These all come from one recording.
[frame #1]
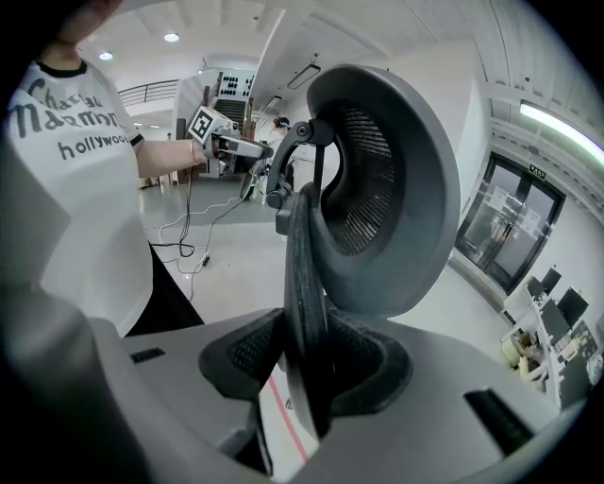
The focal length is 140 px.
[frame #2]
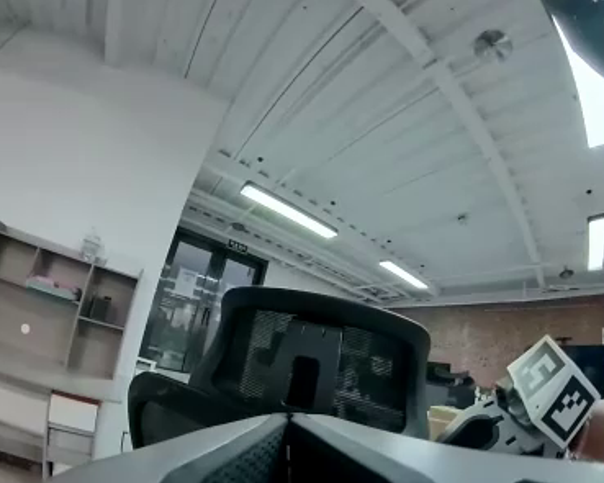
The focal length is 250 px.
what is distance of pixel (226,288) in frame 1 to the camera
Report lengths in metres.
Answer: 1.22 m
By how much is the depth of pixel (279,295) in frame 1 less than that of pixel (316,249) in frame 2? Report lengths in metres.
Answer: 2.84 m
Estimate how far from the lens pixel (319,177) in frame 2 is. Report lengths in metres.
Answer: 2.77 m
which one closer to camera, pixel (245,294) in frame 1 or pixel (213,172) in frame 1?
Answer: pixel (213,172) in frame 1
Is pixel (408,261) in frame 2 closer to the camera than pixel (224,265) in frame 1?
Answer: no
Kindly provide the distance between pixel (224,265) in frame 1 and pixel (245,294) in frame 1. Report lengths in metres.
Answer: 0.46 m
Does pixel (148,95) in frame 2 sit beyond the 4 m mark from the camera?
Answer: no
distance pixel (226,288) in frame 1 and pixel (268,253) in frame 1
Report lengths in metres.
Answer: 0.62 m
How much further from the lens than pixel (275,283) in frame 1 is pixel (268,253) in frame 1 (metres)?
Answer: 0.31 m
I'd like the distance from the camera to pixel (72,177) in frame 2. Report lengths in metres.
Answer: 1.13 m
